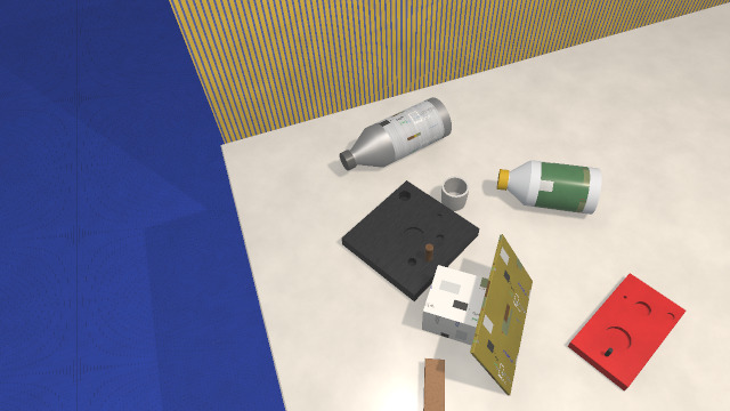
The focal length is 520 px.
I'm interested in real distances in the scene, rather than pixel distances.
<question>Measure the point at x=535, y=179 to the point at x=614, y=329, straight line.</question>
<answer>about 8 inches</answer>
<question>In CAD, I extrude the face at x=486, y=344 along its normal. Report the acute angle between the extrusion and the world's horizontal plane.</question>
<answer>about 31°</answer>
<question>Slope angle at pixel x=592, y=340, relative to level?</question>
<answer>about 0°</answer>
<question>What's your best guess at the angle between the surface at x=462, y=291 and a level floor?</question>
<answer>about 0°</answer>
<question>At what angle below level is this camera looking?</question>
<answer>about 52°</answer>
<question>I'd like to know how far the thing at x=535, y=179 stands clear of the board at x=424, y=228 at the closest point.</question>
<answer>about 3 inches</answer>
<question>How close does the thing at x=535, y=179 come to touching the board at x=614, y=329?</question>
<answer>about 4 inches</answer>
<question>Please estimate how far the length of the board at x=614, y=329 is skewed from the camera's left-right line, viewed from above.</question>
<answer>about 43°</answer>
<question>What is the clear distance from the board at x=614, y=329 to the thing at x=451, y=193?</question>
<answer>about 9 inches</answer>
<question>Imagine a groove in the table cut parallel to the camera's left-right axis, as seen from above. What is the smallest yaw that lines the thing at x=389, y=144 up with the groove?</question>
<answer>about 31°</answer>
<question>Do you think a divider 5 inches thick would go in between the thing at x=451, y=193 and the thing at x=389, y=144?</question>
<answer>no</answer>
